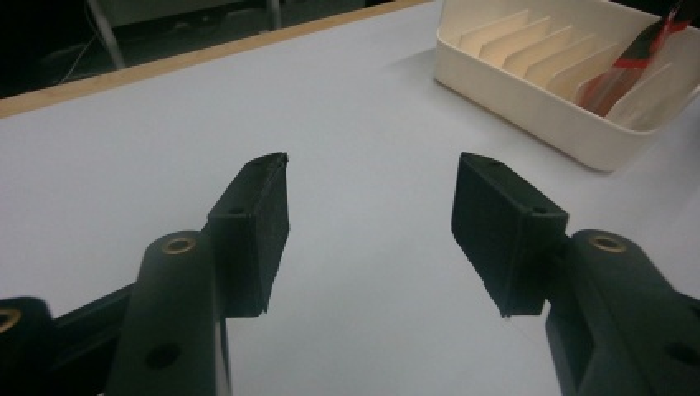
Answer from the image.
what is distance of the tray near (530, 93) to the camera

0.323m

What's the camera's distance to the surface at (230, 76)?

0.400m

Can you tell me which is farther away, the surface at (60, 248) or the packet near (633, 68)?

The packet near (633, 68)

